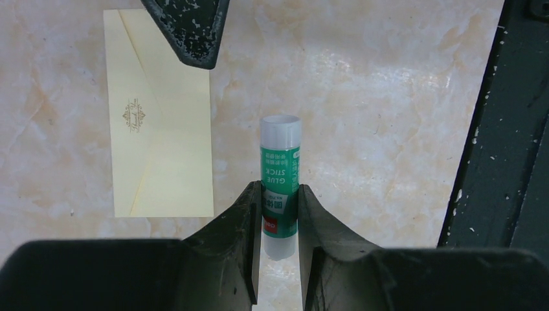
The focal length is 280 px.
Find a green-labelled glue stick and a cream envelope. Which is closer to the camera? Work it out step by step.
Green-labelled glue stick: pixel (281, 126), depth ≈ 12.3 cm
Cream envelope: pixel (158, 89), depth ≈ 29.4 cm
Compare the depths: 12.3 < 29.4
Answer: green-labelled glue stick
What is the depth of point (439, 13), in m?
0.280
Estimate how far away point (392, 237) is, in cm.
29.8
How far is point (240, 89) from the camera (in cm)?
29.3
